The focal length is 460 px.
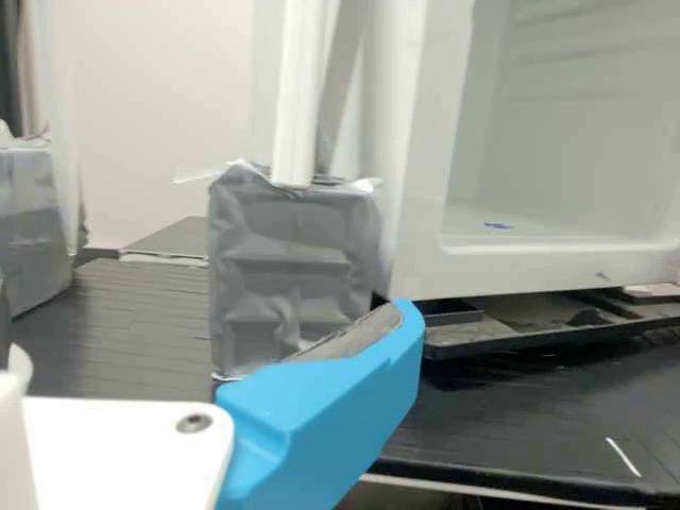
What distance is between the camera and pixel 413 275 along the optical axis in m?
0.29

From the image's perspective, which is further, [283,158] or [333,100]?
[333,100]

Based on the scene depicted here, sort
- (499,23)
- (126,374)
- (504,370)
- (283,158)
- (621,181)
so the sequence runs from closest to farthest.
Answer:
(283,158)
(126,374)
(504,370)
(621,181)
(499,23)

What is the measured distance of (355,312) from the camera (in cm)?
27.0

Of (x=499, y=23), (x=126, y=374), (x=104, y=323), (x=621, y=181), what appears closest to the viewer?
(x=126, y=374)

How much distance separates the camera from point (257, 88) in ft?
1.58

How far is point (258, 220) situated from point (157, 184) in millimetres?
874

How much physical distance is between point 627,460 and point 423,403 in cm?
9.7

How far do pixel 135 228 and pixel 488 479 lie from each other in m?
1.02

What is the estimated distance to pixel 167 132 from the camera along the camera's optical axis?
3.284ft

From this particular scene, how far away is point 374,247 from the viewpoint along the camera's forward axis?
260 millimetres

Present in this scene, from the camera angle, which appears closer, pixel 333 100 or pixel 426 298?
pixel 426 298

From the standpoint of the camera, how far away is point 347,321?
0.888ft

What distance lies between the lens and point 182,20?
0.95 metres

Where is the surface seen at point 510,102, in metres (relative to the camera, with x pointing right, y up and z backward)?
(0.223, 0.204, -0.626)

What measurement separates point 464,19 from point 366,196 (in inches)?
4.48

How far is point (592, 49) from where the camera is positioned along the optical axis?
0.52 metres

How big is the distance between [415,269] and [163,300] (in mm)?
208

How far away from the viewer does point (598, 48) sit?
512 mm

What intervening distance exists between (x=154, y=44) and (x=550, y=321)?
943mm

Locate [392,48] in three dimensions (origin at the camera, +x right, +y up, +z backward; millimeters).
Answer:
(29, 122, -276)

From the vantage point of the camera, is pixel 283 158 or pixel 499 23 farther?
pixel 499 23

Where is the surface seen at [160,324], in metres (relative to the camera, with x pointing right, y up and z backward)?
(-0.129, -0.050, -0.329)
